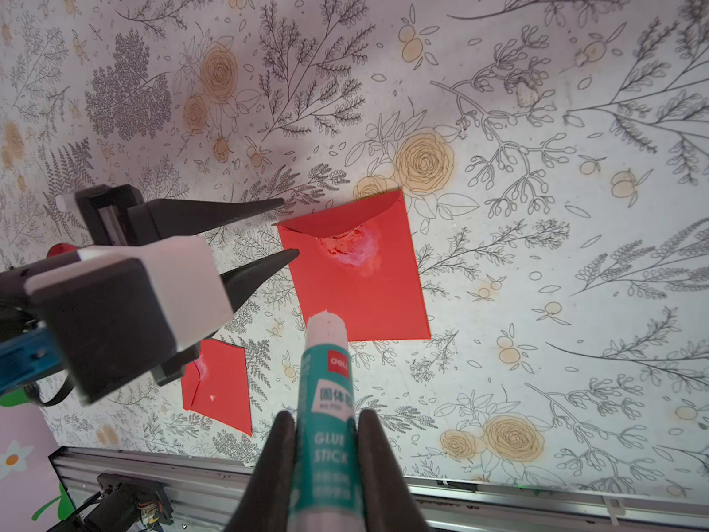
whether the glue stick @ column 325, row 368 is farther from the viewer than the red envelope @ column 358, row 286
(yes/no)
no
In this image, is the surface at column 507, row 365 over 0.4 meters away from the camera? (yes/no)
no
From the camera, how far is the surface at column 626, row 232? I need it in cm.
Looks like 17.9 centimeters.
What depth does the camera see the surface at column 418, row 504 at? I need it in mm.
The depth is 302 millimeters.
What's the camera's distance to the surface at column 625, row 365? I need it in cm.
Approximately 19.7 centimeters.
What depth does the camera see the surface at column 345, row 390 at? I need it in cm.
The surface at column 345, row 390 sits about 8.6 centimeters away.
